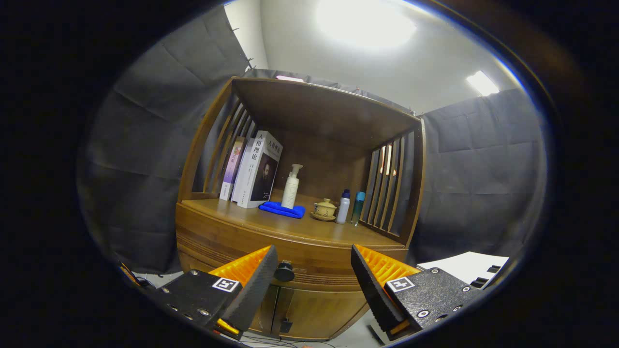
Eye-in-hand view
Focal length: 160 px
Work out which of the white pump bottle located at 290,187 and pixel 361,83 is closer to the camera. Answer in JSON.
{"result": "white pump bottle located at 290,187"}
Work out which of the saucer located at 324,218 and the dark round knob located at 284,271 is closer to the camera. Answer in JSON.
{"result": "dark round knob"}
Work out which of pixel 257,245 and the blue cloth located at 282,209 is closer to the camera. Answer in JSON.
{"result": "pixel 257,245"}
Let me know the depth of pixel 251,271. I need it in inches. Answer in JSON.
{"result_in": 4}
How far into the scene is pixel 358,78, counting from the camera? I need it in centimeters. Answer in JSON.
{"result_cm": 135}
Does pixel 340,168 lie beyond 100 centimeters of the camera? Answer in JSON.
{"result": false}
